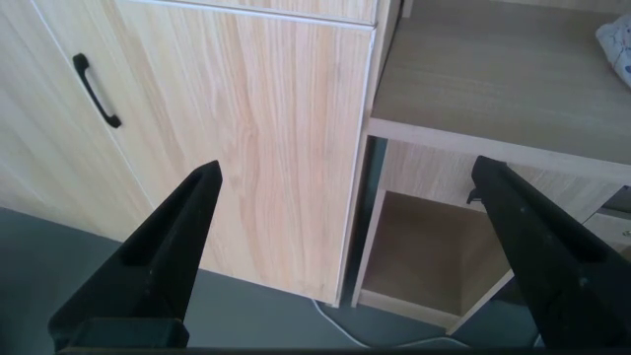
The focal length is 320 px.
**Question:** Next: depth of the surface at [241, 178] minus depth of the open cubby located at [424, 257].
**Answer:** about -33.1 centimeters

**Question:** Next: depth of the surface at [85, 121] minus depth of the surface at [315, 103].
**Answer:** about 18.2 centimeters

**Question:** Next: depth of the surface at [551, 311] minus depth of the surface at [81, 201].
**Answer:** about -83.4 centimeters

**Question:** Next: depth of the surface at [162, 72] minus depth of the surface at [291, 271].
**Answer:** about -36.5 centimeters

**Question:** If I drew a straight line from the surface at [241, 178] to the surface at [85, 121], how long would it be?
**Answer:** about 31.0 centimeters

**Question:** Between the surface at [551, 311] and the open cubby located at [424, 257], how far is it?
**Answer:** about 88.6 centimeters

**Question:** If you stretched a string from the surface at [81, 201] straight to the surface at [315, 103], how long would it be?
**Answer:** about 83.9 centimeters

